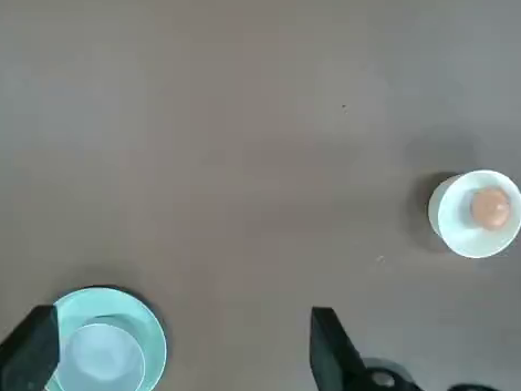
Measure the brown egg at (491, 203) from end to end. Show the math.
Actual span ≈ 5.8 cm
Edges: (491, 186), (491, 229)
Span in pixels = 229 − 186 = 43 px
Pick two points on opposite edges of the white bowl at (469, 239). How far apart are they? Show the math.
Actual span ≈ 11.8 cm
Edges: (476, 171), (476, 257)
Span in pixels = 257 − 171 = 86 px
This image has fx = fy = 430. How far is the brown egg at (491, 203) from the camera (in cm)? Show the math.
Depth = focal length × actual span ÷ span in pixels = 430 × 5.8 ÷ 43 = 58.0 cm
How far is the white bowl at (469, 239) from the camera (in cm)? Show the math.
Depth = focal length × actual span ÷ span in pixels = 430 × 11.8 ÷ 86 = 59.0 cm
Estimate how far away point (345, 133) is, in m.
0.595
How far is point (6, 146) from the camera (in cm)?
57.5
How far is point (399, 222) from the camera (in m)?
0.614
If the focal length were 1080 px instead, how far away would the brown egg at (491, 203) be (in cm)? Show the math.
Depth = focal length × actual span ÷ span in pixels = 1080 × 5.8 ÷ 43 = 145.7 cm
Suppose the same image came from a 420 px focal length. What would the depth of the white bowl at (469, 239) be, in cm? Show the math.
Depth = focal length × actual span ÷ span in pixels = 420 × 11.8 ÷ 86 = 57.6 cm
